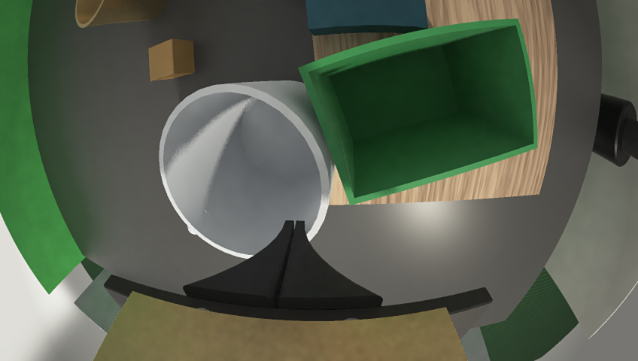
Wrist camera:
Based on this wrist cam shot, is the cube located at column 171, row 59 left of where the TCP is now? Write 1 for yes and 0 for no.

1

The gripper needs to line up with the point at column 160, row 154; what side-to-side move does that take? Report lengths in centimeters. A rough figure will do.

Left: 6 centimeters

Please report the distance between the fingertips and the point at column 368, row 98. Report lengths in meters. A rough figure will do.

0.11 meters

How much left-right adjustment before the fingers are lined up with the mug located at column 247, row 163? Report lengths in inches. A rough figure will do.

Left: 2 inches

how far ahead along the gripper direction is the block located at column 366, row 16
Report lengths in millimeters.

64 millimeters

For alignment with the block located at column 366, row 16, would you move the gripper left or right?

Right

